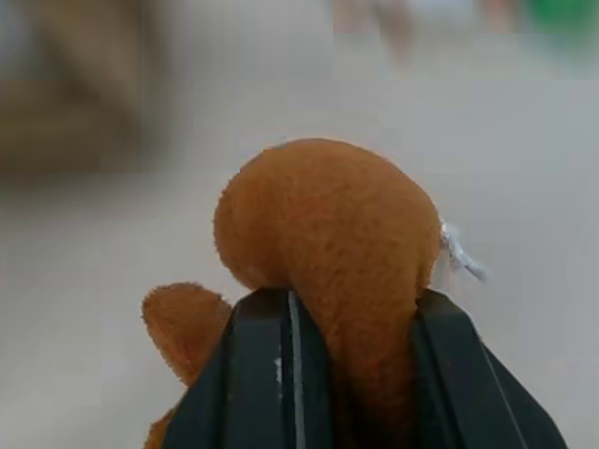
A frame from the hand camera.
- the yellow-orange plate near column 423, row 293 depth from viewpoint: Not in the image.
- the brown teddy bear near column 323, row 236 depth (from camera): 8.0 cm.
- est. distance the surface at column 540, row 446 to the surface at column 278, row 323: 3.3 cm.
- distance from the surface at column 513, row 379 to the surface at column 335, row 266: 2.6 cm.
